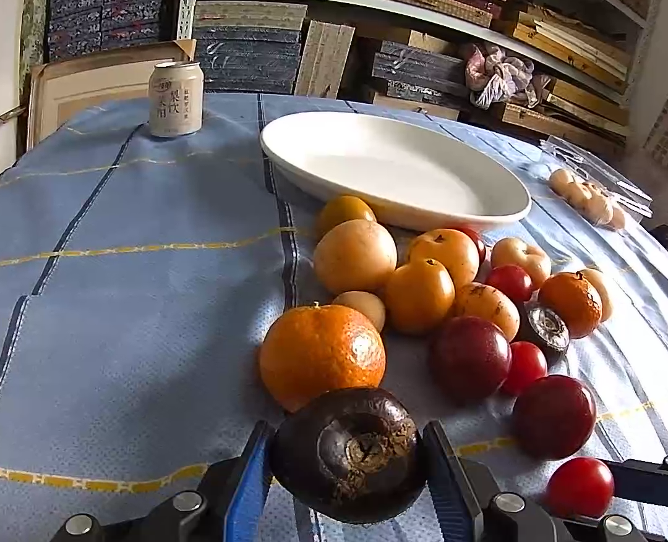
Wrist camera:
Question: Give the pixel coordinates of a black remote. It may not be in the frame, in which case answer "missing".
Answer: missing

Question: Point to a dark brown round fruit, then give the depth in cm. It may not be in the frame, in which case answer "missing".
Answer: (355, 457), 9.8 centimetres

Question: What depth does the camera see pixel (271, 419) at?
Answer: around 14.5 centimetres

Question: Locate a drink can with one point. It may not be in the frame, in which case answer "missing".
Answer: (175, 98)

Question: The big orange at pixel (322, 355) nearer to the lens than pixel (628, 159)? It may not be in the frame, in which case answer "missing".
Answer: yes

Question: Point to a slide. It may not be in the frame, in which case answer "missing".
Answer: missing

